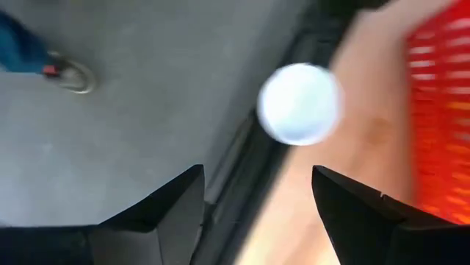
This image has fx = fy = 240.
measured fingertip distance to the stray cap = 5 cm.
